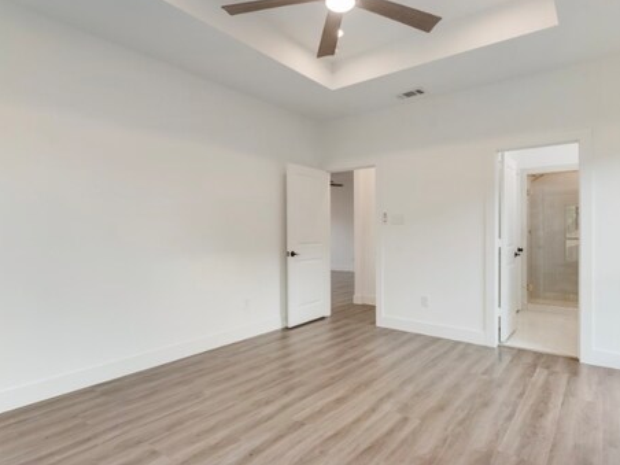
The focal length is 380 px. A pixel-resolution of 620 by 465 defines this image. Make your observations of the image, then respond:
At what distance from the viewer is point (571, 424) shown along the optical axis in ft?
7.62

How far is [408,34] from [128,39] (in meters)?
2.49

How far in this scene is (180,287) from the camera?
3.93 m

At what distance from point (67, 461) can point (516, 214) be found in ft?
17.4

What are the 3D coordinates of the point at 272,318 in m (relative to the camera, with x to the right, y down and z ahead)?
(-0.45, 1.08, 4.84)

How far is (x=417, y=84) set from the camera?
4.05m

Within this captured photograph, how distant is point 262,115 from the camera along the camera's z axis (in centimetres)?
474

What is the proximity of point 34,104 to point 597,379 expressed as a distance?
16.2ft

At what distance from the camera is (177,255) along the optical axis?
3.91m

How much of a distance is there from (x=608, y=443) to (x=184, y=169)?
13.1 ft

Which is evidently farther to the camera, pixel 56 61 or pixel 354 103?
pixel 354 103

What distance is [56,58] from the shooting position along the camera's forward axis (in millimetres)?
3133

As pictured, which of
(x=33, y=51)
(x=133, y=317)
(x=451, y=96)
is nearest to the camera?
(x=33, y=51)

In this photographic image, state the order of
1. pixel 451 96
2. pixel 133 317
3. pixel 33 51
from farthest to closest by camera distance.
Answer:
pixel 451 96 > pixel 133 317 > pixel 33 51

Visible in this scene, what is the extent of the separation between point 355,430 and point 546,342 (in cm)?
284

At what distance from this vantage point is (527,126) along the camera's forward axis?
12.2 ft

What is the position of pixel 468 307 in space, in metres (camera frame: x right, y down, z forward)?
(1.78, 0.84, 4.12)

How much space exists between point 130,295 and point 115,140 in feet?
4.45

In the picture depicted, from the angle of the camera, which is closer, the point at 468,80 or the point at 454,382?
the point at 454,382

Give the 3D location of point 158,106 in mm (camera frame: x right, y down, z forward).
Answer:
(-1401, -1182, 3748)

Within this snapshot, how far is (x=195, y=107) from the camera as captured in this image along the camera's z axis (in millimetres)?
4045

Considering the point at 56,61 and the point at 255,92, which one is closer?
the point at 56,61

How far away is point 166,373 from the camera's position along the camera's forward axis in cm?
352
